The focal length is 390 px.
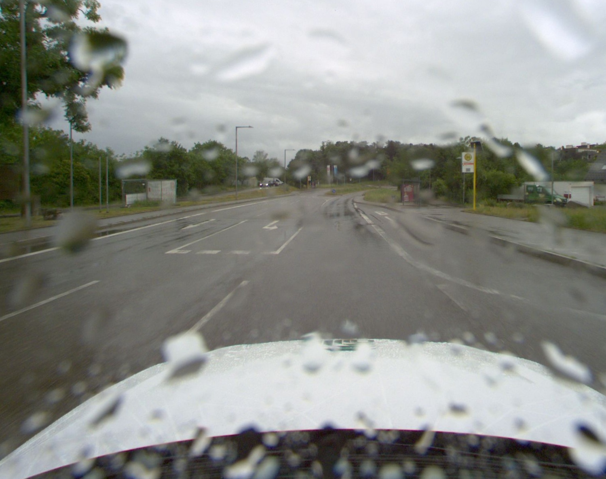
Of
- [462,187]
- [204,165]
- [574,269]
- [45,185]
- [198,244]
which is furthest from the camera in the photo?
[204,165]

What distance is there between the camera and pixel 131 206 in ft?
77.8

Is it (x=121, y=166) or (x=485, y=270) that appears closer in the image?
(x=485, y=270)

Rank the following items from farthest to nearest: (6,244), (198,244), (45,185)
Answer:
(45,185) > (6,244) > (198,244)

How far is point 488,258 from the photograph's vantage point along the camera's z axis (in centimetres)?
779

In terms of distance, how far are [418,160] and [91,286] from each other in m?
73.9

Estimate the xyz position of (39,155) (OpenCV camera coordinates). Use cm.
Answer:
(-2131, -691, 3342)

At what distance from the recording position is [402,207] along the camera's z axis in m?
25.8

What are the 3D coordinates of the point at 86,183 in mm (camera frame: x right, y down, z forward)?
(-18434, -4901, 35264)

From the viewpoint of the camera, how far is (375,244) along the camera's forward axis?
405 inches

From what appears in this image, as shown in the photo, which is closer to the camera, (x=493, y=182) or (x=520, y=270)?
(x=520, y=270)

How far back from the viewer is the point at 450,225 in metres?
14.3

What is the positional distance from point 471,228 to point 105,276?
10.7m

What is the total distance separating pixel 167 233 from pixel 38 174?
2640cm

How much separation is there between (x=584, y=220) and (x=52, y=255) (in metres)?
15.1

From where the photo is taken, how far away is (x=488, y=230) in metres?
11.5

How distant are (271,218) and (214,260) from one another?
10575 millimetres

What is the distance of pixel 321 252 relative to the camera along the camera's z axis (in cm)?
911

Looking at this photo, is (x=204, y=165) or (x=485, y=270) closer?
(x=485, y=270)

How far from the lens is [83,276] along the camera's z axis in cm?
707

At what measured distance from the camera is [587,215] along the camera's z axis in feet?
40.4

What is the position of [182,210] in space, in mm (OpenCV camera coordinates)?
(-7102, -1843, 24219)

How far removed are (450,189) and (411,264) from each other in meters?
39.8
